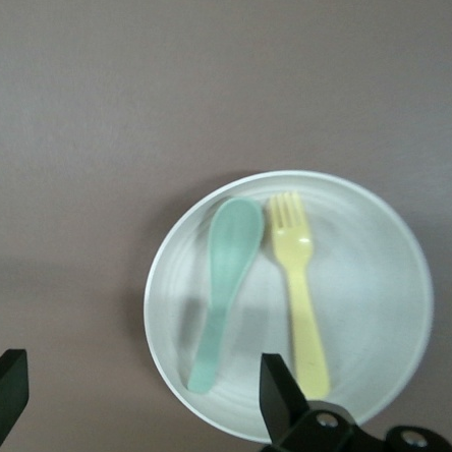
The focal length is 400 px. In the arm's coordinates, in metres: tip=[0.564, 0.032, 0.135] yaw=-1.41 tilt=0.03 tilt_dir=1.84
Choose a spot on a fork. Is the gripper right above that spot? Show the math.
Fork: at (291, 231)
Spot straight below the gripper: (160, 294)
Error right in the image: about 0.095 m
Error up in the image: about 0.045 m
Image right, in the arm's axes = (cos(yaw), sin(yaw)) = (cos(-1.41), sin(-1.41)) = (0.160, -0.987)
Image up, in the arm's axes = (-sin(yaw), cos(yaw)) = (0.987, 0.160)
Move = error right * image right + error up * image up = 0.095 * (0.160, -0.987) + 0.045 * (0.987, 0.160) = (0.060, -0.087) m
Goal = tip + move = (0.564, 0.032) + (0.060, -0.087) = (0.624, -0.055) m
Length of the move = sqrt(0.060^2 + (-0.087)^2) = 0.106 m
Lined up (within 0.02 m)? 0.106 >= 0.02, so no
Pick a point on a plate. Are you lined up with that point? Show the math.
Plate: at (371, 288)
Spot straight below the gripper: (160, 294)
Error right in the image: about 0.158 m
Error up in the image: about 0.000 m
Image right, in the arm's axes = (cos(yaw), sin(yaw)) = (cos(-1.41), sin(-1.41)) = (0.160, -0.987)
Image up, in the arm's axes = (-sin(yaw), cos(yaw)) = (0.987, 0.160)
Move = error right * image right + error up * image up = 0.158 * (0.160, -0.987) + 0.000 * (0.987, 0.160) = (0.025, -0.156) m
Goal = tip + move = (0.564, 0.032) + (0.025, -0.156) = (0.589, -0.124) m
Length of the move = sqrt(0.025^2 + (-0.156)^2) = 0.158 m
Lined up (within 0.02 m)? 0.158 >= 0.02, so no
